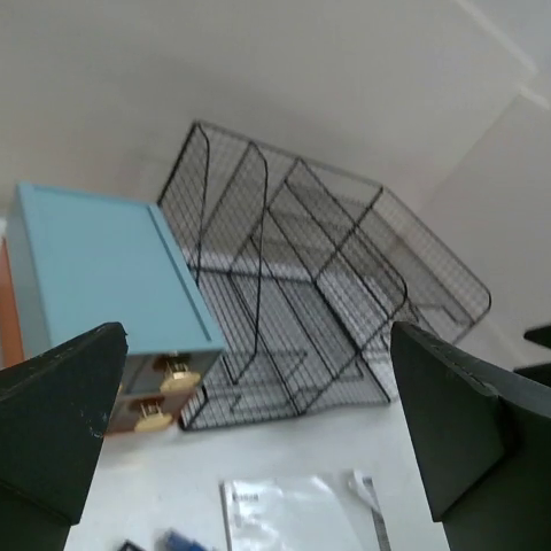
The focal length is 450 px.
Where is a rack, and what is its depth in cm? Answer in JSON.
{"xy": [308, 257], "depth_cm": 95.4}
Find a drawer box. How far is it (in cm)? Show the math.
Position in the image: (93, 258)
Edges: (10, 277), (207, 310)
Apparent size = √((207 − 10)² + (310 − 277)²) = 200 px
Real size ≈ 19.9 cm
Depth = focal length × real size ÷ apparent size = 450 × 19.9 ÷ 200 = 44.8 cm
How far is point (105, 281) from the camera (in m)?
0.425
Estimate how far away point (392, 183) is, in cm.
93.0
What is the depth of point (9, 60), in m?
0.511
